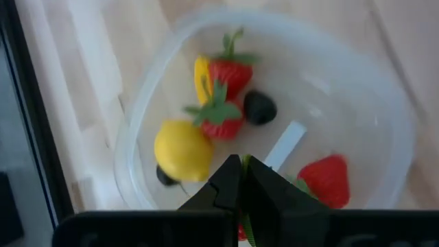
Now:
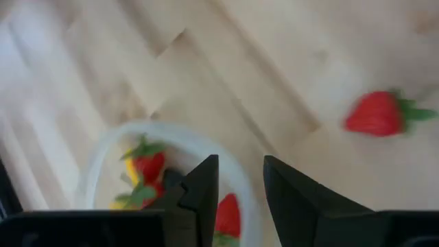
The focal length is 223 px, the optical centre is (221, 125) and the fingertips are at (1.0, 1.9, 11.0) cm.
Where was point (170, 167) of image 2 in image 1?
[255, 91]
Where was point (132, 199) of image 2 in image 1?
[204, 116]
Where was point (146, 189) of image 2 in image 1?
[228, 107]
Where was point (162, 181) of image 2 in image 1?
[245, 105]
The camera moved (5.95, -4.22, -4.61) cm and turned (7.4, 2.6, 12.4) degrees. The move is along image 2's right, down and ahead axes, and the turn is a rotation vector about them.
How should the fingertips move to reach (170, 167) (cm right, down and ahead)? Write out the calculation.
Same point in image 1: (255, 91)
Lens distortion: small
With the camera's turn undone = (255, 91) rotated by (-7.4, -2.6, -12.4) degrees = (240, 115)
Shift in x = 240 − 170 = 70 px
Pixels from centre = 240 − 221 = 19 px
Depth = (focal length × move right − pixels from centre × move ahead) ÷ shift = (223 × 5.95 − 19 × (-4.61)) ÷ 70 = (1326.85 − (-87.59)) ÷ 70 = 1414.44 ÷ 70 = 20.2 cm
Right of the camera = (x − centre x) × depth ÷ focal length = (170 − 221) × 20.2 ÷ 223 = -4.6 cm
Down from the camera = (y − centre y) × depth ÷ focal length = (167 − 125) × 20.2 ÷ 223 = 3.8 cm
Offset = (right, down, depth) − fingertips = (-4.6, 3.8, 20.2) − (1.0, 1.9, 11.0) = (-5.6, 1.9, 9.2) cm
Is that point where the fingertips would close? no
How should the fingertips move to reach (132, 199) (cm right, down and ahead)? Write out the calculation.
Same point in image 1: (204, 116)
Lens distortion: small
With the camera's turn undone = (204, 116) rotated by (-7.4, -2.6, -12.4) degrees = (195, 150)
Shift in x = 195 − 132 = 63 px
Pixels from centre = 195 − 221 = -26 px
Depth = (focal length × move right − pixels from centre × move ahead) ÷ shift = (223 × 5.95 − (-26) × (-4.61)) ÷ 63 = (1326.85 − 119.86) ÷ 63 = 1206.99 ÷ 63 = 19.2 cm
Right of the camera = (x − centre x) × depth ÷ focal length = (132 − 221) × 19.2 ÷ 223 = -7.7 cm
Down from the camera = (y − centre y) × depth ÷ focal length = (199 − 125) × 19.2 ÷ 223 = 6.4 cm
Offset = (right, down, depth) − fingertips = (-7.7, 6.4, 19.2) − (1.0, 1.9, 11.0) = (-8.7, 4.5, 8.2) cm
Is that point where the fingertips would close? no
